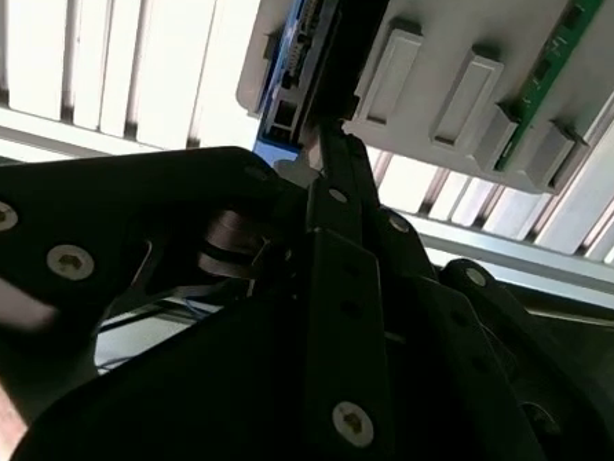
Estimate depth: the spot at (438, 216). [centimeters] 37.1 cm or so.
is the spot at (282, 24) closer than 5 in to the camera No.
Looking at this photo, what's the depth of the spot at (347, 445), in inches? Its depth is about 2.6 in.
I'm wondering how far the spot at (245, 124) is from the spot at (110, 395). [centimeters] Around 28.2 cm, point to point.
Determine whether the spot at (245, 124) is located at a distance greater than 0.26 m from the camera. Yes.
